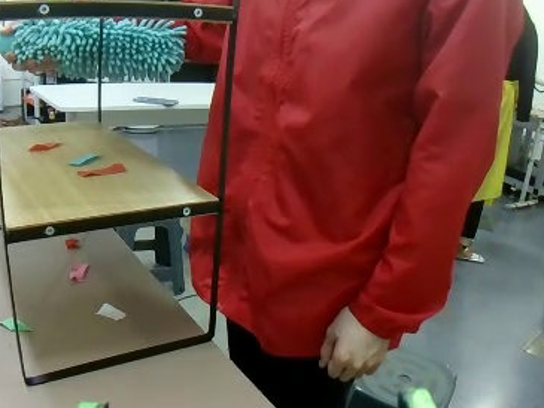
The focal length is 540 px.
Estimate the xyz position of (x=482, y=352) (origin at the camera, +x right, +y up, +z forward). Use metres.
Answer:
(0.901, -0.608, 2.096)

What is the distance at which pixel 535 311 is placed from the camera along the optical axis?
8.146ft

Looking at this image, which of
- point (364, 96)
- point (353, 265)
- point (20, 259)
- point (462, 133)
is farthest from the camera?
point (20, 259)

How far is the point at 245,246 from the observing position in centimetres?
68.4

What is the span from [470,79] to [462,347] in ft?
6.090

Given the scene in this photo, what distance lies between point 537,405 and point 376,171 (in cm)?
165.6

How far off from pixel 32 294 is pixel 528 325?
7.729 feet

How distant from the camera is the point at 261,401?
0.481 m

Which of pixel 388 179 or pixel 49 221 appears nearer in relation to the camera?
pixel 49 221

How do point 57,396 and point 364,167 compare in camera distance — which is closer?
point 57,396

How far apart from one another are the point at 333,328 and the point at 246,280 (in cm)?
13.8

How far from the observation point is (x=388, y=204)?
602 mm

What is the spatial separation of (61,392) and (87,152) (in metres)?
0.301

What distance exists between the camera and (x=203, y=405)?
1.528ft

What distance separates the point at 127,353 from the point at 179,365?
0.180 feet

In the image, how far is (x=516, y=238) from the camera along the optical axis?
3.477 meters

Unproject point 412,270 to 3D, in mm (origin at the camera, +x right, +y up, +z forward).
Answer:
(150, -68, 555)

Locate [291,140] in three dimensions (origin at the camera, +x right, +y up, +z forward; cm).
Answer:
(2.2, 7.2, 60.3)

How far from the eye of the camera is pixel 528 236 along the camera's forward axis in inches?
139.64

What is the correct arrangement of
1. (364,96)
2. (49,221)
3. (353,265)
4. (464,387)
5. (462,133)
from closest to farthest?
(49,221) < (462,133) < (364,96) < (353,265) < (464,387)

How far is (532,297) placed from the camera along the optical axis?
263.2 centimetres

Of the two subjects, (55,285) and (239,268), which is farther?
(239,268)

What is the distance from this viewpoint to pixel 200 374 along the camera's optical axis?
0.511 meters
